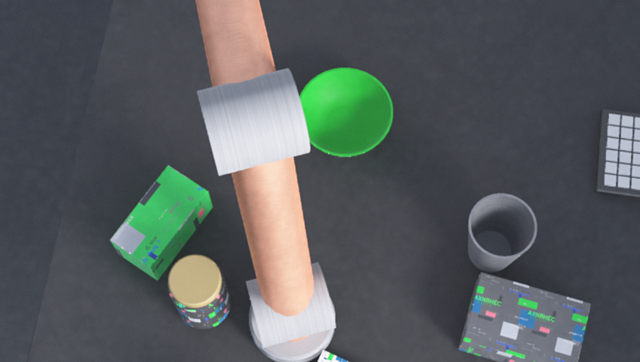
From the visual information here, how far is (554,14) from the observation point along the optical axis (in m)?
1.674

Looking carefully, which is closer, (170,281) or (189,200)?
(170,281)

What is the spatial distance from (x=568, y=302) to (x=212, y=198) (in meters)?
0.515

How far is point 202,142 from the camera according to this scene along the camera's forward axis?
1.602m

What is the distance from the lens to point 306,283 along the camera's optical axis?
4.390 feet

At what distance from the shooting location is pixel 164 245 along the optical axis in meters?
1.477

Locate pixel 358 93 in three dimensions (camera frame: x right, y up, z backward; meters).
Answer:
(0.057, 0.129, -1.613)

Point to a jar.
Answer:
(199,291)

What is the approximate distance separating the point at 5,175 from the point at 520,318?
153.2 cm

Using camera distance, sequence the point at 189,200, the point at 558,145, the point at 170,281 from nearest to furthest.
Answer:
the point at 170,281
the point at 189,200
the point at 558,145

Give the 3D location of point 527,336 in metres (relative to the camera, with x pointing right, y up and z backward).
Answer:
(0.272, -0.204, -1.441)

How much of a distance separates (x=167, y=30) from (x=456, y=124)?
458 millimetres

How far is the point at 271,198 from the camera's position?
1174mm

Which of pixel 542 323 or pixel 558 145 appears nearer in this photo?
pixel 542 323

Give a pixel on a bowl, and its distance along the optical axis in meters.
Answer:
(346,111), 1.614 meters

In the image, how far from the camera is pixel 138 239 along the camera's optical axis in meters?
1.480

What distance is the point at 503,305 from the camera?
1.456m

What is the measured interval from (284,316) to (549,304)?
14.12 inches

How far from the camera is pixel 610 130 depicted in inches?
62.56
